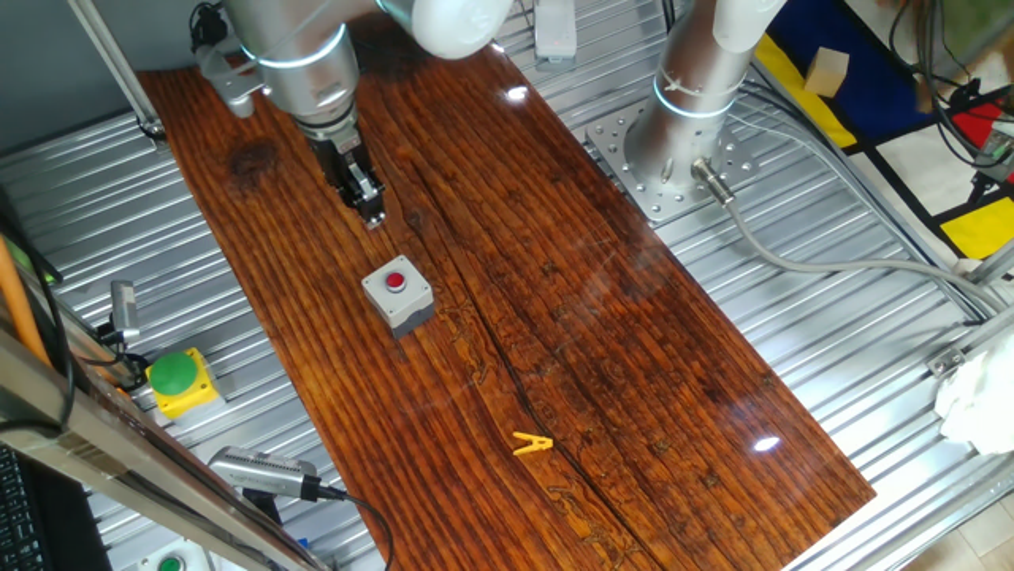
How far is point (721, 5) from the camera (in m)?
0.89
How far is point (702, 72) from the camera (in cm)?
100.3
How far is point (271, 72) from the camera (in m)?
0.69
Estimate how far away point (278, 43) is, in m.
0.65
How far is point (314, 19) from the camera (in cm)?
64.8
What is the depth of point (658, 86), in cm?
109.5
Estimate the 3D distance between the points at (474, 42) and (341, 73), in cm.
15.6
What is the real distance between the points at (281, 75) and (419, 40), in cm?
15.9
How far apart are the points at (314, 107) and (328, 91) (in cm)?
2.3
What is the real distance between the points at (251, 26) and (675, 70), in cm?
61.2
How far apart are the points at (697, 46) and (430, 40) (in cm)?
49.5
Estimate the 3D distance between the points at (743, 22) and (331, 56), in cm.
52.3
